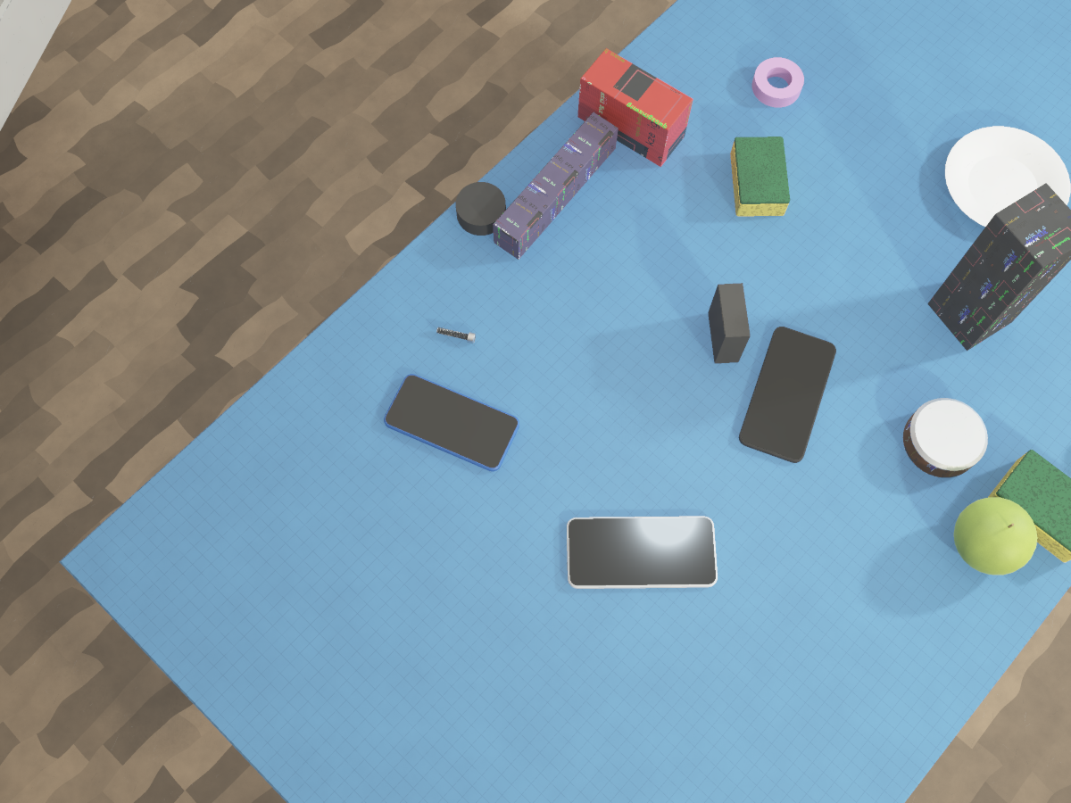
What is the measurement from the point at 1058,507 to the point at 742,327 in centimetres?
38.7

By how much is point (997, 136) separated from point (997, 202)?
0.292ft

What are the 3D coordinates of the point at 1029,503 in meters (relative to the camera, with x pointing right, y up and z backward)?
(0.530, -0.110, -1.228)

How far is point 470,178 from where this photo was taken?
2135mm

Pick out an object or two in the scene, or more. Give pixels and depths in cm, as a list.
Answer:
- bolt (458,335): 132.4 cm
- can (945,437): 125.7 cm

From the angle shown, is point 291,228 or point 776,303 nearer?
point 776,303

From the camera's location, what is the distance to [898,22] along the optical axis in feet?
4.92

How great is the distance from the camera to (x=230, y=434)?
128.7cm

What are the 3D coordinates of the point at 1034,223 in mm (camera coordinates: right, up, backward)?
(503, 179, -1154)

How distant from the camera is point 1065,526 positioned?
122.0 centimetres

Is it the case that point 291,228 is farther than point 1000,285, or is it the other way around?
point 291,228

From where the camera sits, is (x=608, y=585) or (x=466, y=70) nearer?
(x=608, y=585)

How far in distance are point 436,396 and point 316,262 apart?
2.817 ft

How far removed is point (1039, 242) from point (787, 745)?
56.8cm

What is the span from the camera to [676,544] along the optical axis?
123.8 cm

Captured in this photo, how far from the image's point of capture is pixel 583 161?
136.6 cm

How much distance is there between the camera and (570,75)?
87.39 inches

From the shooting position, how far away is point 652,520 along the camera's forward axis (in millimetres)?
1248
